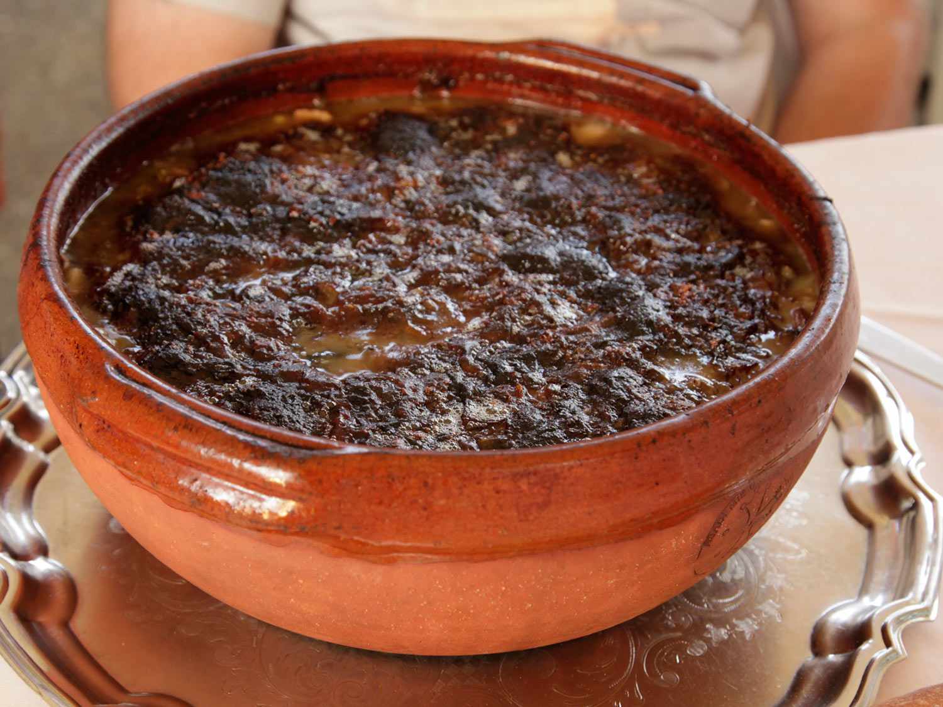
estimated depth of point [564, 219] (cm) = 56.6
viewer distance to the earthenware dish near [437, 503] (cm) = 42.0
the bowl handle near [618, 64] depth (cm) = 61.7
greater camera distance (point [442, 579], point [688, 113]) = point [688, 113]
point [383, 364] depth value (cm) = 49.1
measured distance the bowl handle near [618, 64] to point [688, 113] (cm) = 4.1
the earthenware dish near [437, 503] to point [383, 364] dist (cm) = 8.4
